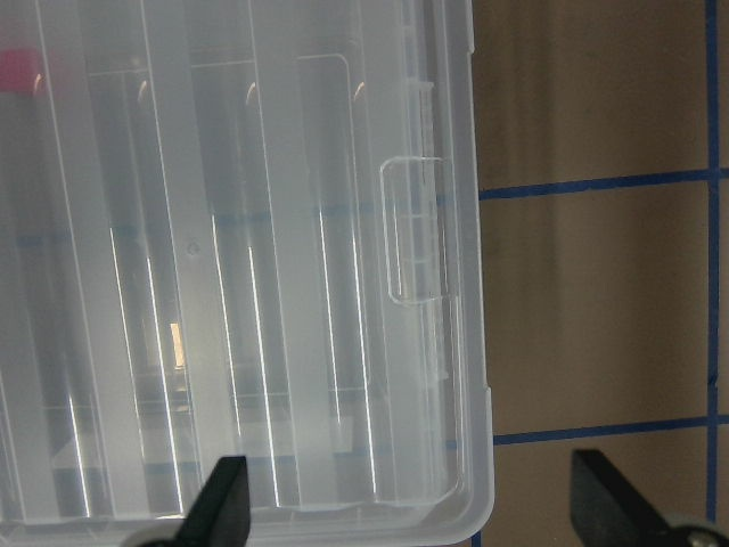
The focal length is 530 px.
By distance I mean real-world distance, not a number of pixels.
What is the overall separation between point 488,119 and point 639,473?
0.38 m

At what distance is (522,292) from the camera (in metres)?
0.50

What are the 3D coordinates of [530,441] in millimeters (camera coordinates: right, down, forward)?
(161, 166, 523)

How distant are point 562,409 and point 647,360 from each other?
3.71 inches

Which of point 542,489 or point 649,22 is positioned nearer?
point 649,22

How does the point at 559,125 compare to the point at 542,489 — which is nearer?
the point at 559,125

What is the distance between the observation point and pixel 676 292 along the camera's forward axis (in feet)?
1.64

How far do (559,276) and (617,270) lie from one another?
0.179ft

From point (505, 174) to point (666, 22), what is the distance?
19.2 cm

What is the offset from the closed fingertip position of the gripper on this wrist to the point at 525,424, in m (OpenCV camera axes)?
(0.144, 0.091, 0.360)

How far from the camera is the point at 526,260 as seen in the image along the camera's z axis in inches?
19.52

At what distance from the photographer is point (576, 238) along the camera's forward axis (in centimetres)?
49.3

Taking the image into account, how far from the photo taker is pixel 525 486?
0.53m

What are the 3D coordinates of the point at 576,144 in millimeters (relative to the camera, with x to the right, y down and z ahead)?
(190, -117, 480)

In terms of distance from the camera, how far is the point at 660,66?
46.9 centimetres

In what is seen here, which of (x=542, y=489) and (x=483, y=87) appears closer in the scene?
(x=483, y=87)

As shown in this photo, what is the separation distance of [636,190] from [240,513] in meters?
0.47

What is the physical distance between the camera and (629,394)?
51.6cm

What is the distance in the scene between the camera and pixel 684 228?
491 mm

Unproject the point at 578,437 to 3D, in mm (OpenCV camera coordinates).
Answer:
(208, 161, 522)

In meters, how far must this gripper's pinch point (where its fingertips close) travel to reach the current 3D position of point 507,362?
0.37

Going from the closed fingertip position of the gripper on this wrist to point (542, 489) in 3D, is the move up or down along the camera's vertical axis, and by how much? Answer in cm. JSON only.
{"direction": "down", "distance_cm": 15.9}

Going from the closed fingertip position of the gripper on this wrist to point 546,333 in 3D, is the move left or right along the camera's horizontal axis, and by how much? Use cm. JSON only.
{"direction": "right", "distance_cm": 16.0}

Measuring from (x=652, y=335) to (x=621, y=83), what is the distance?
0.775ft

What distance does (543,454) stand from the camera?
52.5 cm
